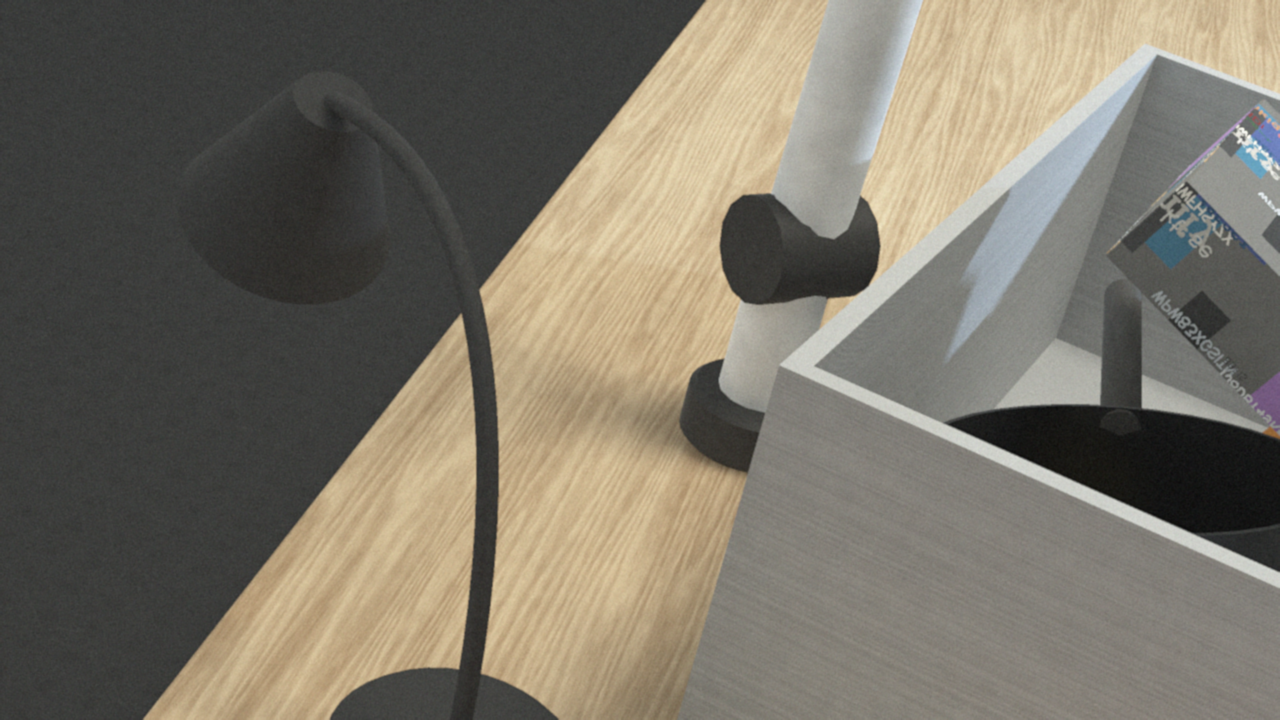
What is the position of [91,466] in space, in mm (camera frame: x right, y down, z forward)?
(-641, 125, 2578)

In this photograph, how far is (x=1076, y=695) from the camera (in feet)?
3.12

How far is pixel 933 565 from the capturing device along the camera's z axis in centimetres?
96.1

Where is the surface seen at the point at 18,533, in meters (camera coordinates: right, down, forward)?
(-0.687, 0.192, 2.438)

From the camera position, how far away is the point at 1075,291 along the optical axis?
1524 millimetres

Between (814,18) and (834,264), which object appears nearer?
(834,264)

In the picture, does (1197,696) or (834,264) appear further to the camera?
(834,264)

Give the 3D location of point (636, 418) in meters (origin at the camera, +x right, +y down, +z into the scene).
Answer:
(-0.002, 0.035, 1.331)

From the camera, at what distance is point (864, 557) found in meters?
0.98

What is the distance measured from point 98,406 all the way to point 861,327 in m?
1.84

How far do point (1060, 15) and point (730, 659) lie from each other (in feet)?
4.26

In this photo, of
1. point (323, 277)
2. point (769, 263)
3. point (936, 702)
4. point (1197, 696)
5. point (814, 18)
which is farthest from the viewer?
point (814, 18)

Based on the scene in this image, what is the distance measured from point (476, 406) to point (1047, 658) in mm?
270

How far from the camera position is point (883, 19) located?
117.4 cm

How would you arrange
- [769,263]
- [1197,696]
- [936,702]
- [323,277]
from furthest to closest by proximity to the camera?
[769,263] → [323,277] → [936,702] → [1197,696]

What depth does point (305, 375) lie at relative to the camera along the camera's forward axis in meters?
2.85

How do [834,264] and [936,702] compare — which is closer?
[936,702]

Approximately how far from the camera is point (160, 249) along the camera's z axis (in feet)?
10.03

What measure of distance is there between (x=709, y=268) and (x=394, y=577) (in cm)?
46.0

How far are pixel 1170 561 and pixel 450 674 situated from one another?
0.35 metres

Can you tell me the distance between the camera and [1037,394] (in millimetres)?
1464

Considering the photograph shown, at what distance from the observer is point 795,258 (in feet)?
4.05

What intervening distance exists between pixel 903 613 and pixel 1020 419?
20.8cm
